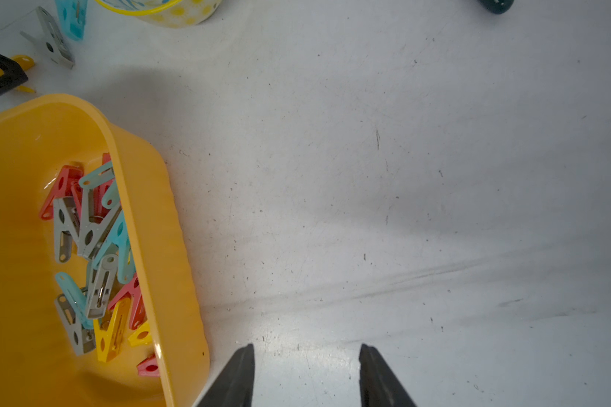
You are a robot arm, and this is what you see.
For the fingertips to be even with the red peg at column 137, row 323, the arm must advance 0.095 meters.
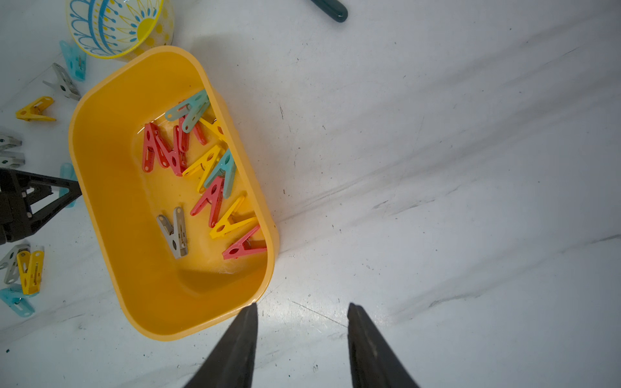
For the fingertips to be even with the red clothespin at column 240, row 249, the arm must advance 0.128 meters.
